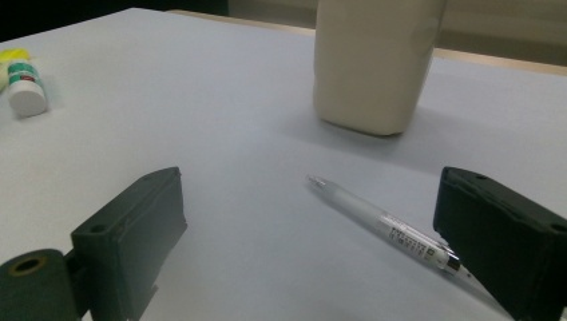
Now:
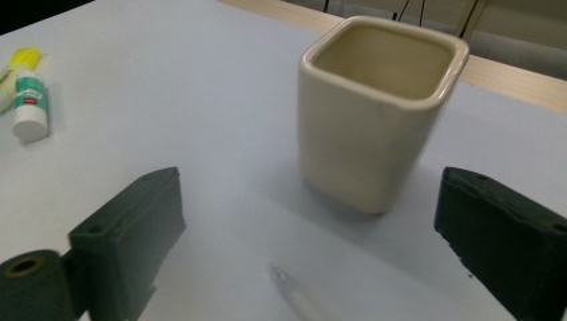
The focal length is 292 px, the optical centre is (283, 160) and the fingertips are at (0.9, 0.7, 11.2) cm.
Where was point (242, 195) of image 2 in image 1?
[261, 136]
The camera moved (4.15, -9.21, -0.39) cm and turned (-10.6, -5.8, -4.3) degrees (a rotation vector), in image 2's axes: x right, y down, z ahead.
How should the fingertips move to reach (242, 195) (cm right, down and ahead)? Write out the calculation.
Match in image 1: (261, 136)
Lens distortion: small
With the camera's turn undone = (261, 136) rotated by (10.6, 5.8, 4.3) degrees = (294, 80)
Parallax in y = 80 - 195 = -115 px
Pixels from centre = 80 - 160 = -80 px
Depth = (focal length · move down - pixels from centre · move ahead) / parallax = (292 · (-9.21) - (-80) · (-0.39)) / (-115) = (-2689.32 - 31.2) / (-115) = -2720.52 / (-115) = 23.7 cm
Right of the camera = (x - centre x) · depth / focal length = (242 - 283) · 23.7 / 292 = -3.3 cm
Down from the camera = (y - centre y) · depth / focal length = (195 - 160) · 23.7 / 292 = 2.8 cm
Offset = (right, down, depth) - fingertips = (-3.3, 2.8, 23.7) - (0.9, 0.7, 11.2) = (-4.2, 2.1, 12.5) cm
Between the fingers? no
